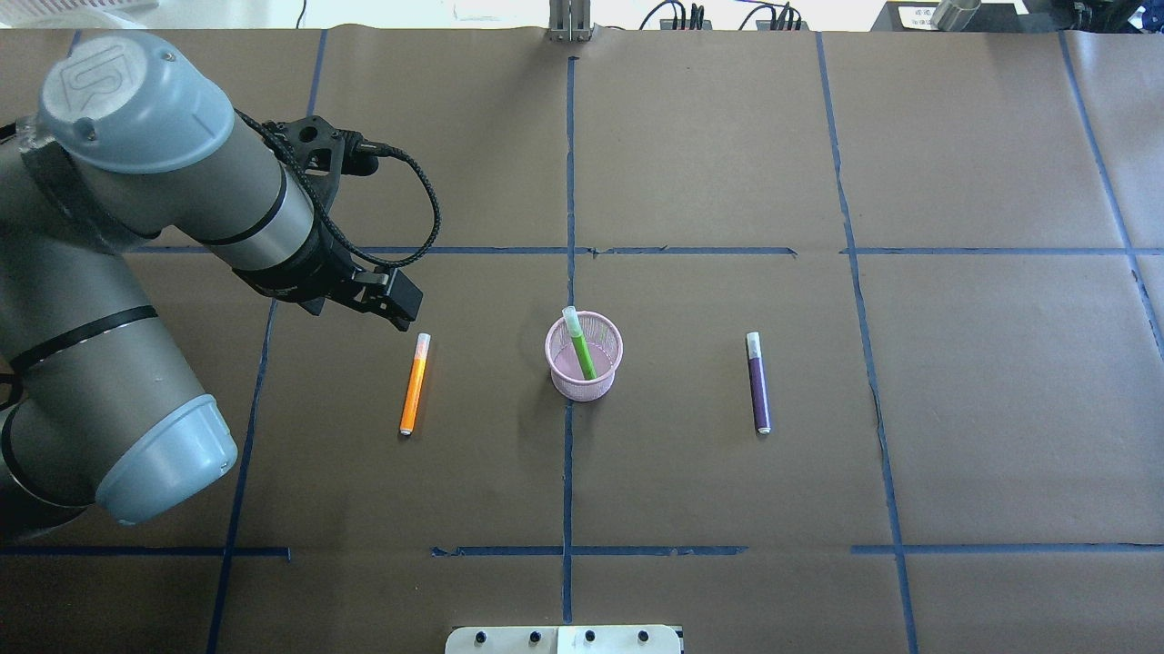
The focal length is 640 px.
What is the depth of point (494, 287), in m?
0.88
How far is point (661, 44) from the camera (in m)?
1.03
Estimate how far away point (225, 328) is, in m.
0.85
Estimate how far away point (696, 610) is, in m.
0.73
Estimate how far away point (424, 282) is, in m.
0.88
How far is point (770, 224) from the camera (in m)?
0.92
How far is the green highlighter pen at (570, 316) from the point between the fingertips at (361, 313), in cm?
24.2
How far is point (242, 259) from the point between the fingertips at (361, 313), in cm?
19.4
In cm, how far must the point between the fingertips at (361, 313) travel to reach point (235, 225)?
23.0
